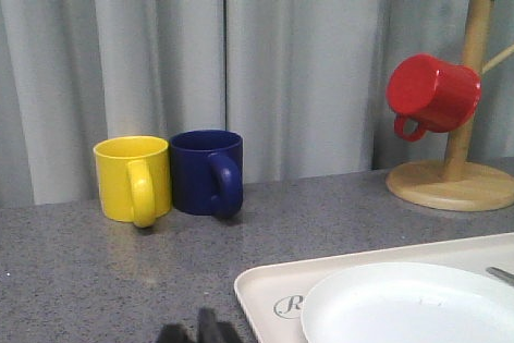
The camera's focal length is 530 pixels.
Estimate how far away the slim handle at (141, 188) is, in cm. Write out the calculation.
Real size ≈ 7.3 cm
Edges: (138, 160), (145, 226)
Size in pixels = √((145 - 138)² + (226 - 160)²) = 66 px
Depth = focal length × real size / size in pixels = 530 × 7.3 / 66 = 58.6 cm
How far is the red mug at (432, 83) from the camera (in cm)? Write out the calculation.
Real size ≈ 8.8 cm
Edges: (426, 55), (443, 132)
Size in pixels = √((443 - 426)² + (132 - 55)²) = 79 px
Depth = focal length × real size / size in pixels = 530 × 8.8 / 79 = 59.0 cm
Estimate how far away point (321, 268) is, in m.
0.503
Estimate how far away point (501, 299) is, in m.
0.424
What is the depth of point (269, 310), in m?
0.452
